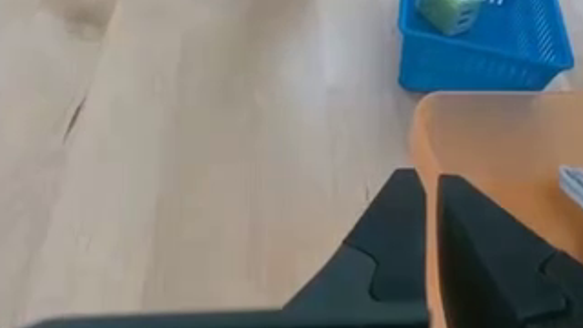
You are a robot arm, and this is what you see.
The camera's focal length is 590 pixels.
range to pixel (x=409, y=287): 6.5 centimeters
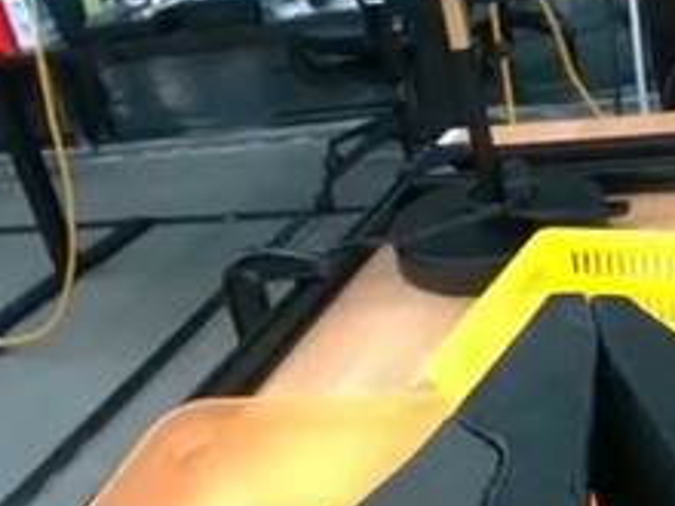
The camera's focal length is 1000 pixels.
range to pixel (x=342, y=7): 214.0 centimeters
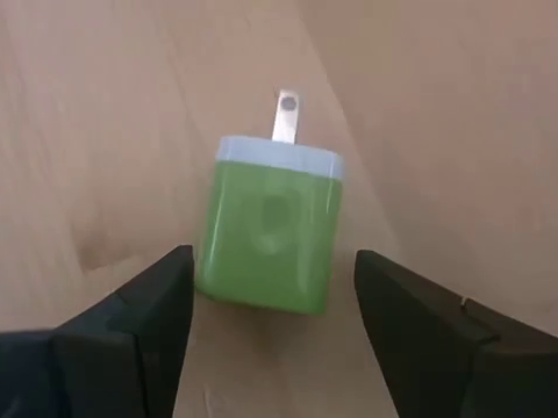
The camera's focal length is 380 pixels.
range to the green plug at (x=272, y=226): 8.0 centimeters
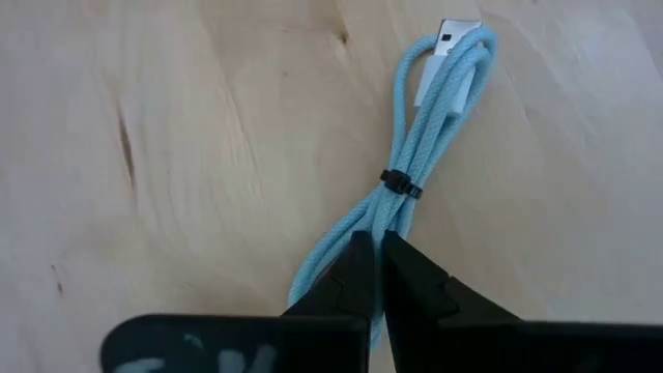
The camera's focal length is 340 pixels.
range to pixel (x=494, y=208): 9.2 centimeters
